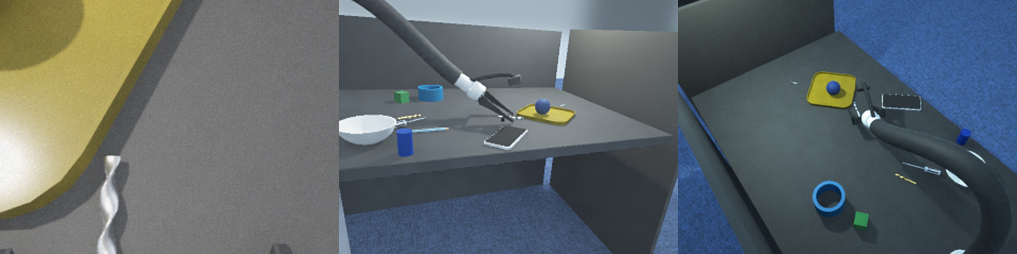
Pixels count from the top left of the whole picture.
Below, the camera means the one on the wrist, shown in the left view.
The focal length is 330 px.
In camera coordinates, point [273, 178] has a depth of 4.8 in.
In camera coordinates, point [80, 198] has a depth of 4.6 in.
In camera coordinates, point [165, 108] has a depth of 5.2 in.
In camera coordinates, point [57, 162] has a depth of 4.7 in.
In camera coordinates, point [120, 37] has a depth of 5.5 in.
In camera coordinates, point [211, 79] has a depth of 5.4 in.
